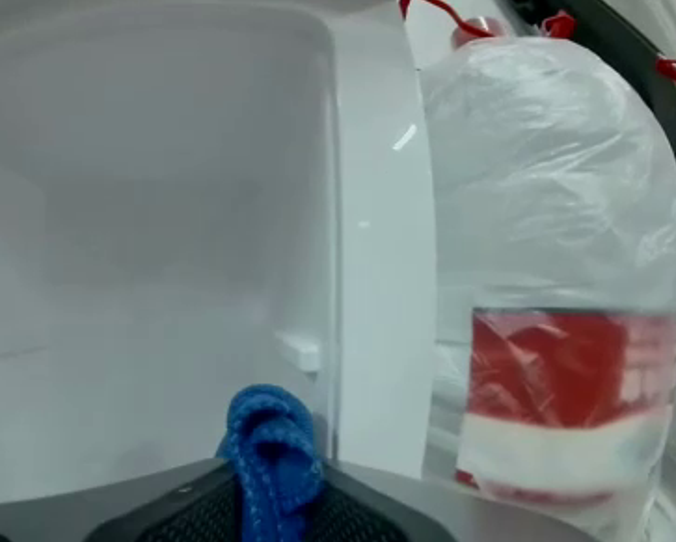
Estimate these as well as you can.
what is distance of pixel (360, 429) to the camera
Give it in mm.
Roughly 96 millimeters.

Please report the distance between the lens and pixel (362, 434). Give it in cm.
That's 9.6 centimeters.

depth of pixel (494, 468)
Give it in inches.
Estimated at 4.7 inches.

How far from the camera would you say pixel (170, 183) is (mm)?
Roughly 223 millimeters from the viewpoint.

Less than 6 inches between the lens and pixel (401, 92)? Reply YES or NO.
YES

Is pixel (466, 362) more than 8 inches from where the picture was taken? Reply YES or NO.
NO

